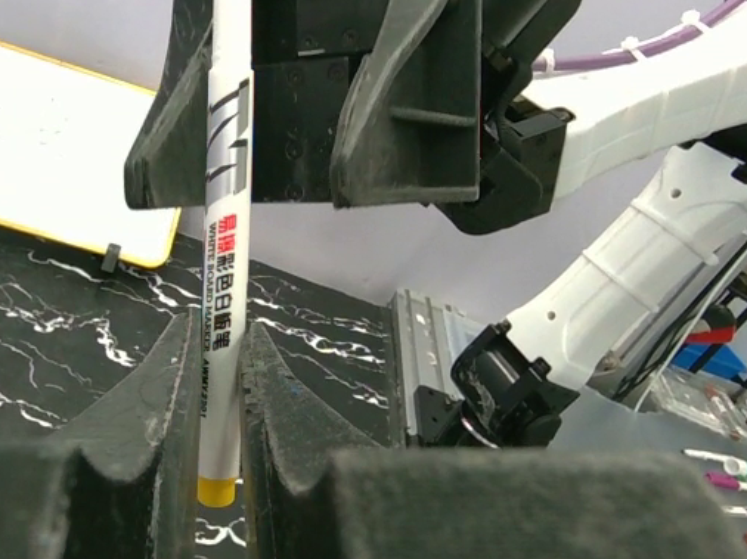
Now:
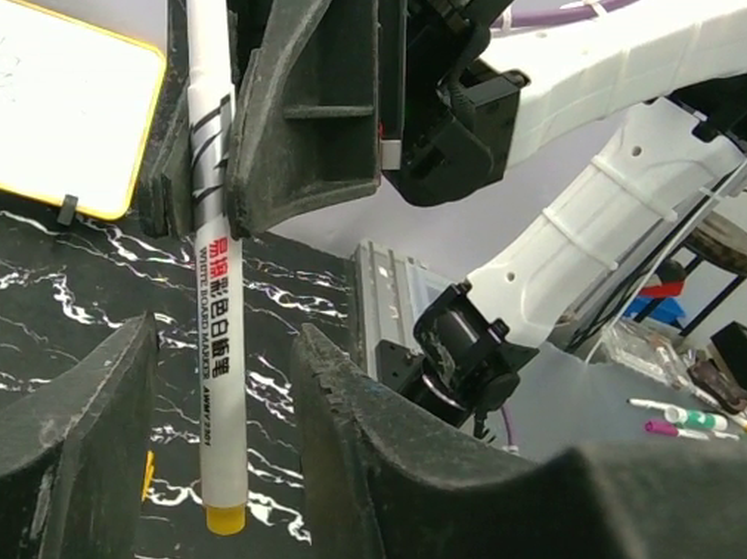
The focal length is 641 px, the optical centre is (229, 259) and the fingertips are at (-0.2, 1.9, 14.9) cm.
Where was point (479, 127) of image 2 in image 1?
[527, 158]
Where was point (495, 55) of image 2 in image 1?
[539, 94]
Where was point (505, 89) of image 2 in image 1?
[552, 123]
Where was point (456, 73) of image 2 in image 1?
[501, 108]
